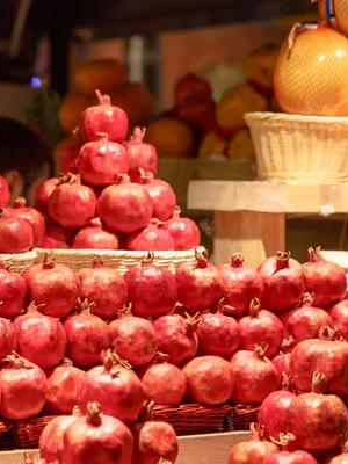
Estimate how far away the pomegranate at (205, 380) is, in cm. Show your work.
Edges: (182, 372), (232, 372)
Real size ≈ 12.0 cm
Size in pixels = 232 − 182 = 50 px
Focal length ≈ 1040 px
Depth = focal length × real size / size in pixels = 1040 × 12.0 / 50 = 249.6 cm
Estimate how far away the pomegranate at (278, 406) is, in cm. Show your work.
Edges: (284, 373), (269, 440)
Real size ≈ 14.5 cm
Size in pixels = √((284 − 269)² + (440 − 373)²) = 69 px
Depth = focal length × real size / size in pixels = 1040 × 14.5 / 69 = 218.6 cm
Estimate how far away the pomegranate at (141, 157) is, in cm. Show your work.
Edges: (133, 130), (140, 181)
Real size ≈ 15.8 cm
Size in pixels = √((140 − 133)² + (181 − 130)²) = 51 px
Depth = focal length × real size / size in pixels = 1040 × 15.8 / 51 = 322.2 cm
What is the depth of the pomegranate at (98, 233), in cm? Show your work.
Edges: (72, 244), (119, 244)
Real size ≈ 13.8 cm
Size in pixels = 119 − 72 = 47 px
Depth = focal length × real size / size in pixels = 1040 × 13.8 / 47 = 305.4 cm
